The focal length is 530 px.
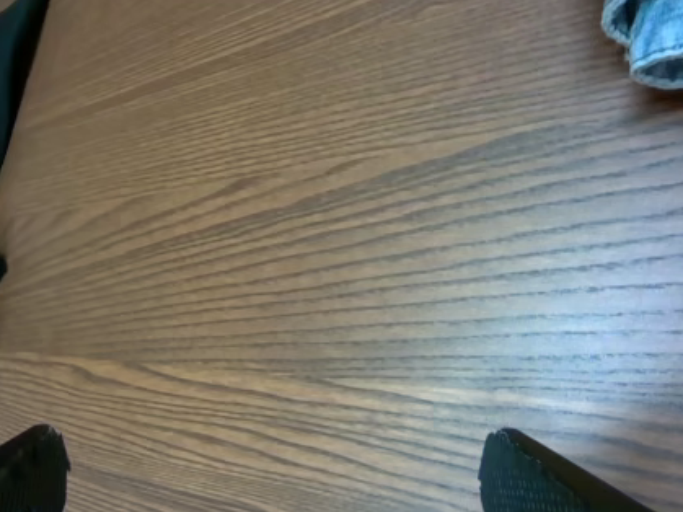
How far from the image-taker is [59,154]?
1.421 ft

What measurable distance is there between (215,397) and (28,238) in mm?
253

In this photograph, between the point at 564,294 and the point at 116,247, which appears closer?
the point at 564,294

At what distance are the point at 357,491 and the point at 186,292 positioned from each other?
0.161 meters

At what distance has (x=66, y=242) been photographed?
0.405 m

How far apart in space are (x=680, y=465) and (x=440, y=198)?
0.474 ft

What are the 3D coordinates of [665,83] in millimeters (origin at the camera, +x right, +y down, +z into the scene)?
(120, -64, 215)

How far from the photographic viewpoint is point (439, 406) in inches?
9.93

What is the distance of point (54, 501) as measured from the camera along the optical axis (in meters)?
0.085

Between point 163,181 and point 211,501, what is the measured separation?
21.4cm

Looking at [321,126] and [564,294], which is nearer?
[564,294]

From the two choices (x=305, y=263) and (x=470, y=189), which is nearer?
(x=470, y=189)

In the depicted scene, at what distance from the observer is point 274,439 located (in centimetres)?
28.6

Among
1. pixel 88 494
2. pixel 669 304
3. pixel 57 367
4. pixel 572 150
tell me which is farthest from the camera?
pixel 57 367

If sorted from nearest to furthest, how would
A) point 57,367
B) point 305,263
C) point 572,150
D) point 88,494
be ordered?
point 572,150 < point 305,263 < point 88,494 < point 57,367

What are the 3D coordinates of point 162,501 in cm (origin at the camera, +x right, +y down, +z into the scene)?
(-11.0, 15.1, 31.1)

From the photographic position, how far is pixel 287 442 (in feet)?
0.925

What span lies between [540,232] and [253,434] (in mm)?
182

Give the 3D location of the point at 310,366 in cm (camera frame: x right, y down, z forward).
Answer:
(-1.7, 5.9, 28.5)

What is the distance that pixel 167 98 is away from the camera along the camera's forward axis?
0.383 metres

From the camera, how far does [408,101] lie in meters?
0.292

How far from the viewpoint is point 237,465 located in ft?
0.961

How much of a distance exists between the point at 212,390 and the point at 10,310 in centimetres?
23.6
